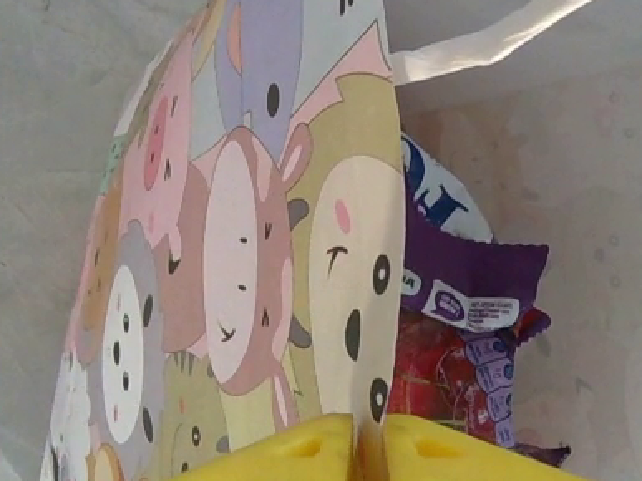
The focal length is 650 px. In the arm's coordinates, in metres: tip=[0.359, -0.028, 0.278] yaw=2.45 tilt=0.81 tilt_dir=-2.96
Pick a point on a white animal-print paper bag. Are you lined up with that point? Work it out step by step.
White animal-print paper bag: pixel (257, 218)
Spot straight below the gripper: (236, 402)
Offset right in the image ≈ -0.003 m
Offset up in the image ≈ 0.036 m
Image right, in the arm's axes = (cos(yaw), sin(yaw)) = (cos(2.45), sin(2.45)) = (-0.770, 0.638)
Image up, in the arm's axes = (-sin(yaw), cos(yaw)) = (-0.638, -0.770)
Move = offset right * image right + offset up * image up = -0.003 * (-0.770, 0.638) + 0.036 * (-0.638, -0.770) = (-0.021, -0.030) m
Goal = tip + move = (0.359, -0.028) + (-0.021, -0.030) = (0.338, -0.058) m
Distance to move = sqrt((-0.021)^2 + (-0.030)^2) = 0.037 m
Lined up (within 0.02 m)? 0.037 >= 0.02, so no
